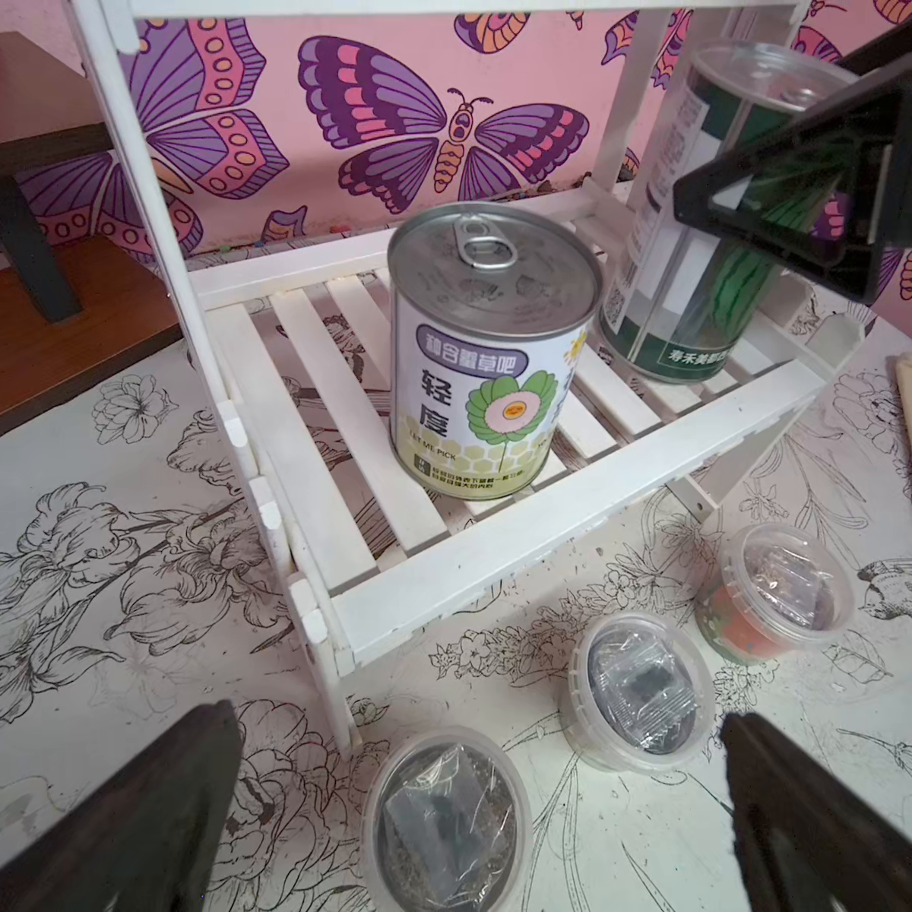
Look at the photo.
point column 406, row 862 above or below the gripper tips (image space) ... Below.
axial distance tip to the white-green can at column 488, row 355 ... 90 mm.
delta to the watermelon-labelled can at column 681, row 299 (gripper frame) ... 93 mm to the right / 39 mm up / 176 mm forward.
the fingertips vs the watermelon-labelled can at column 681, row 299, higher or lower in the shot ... Lower.
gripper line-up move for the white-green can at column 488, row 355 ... 3 mm to the right / 41 mm up.
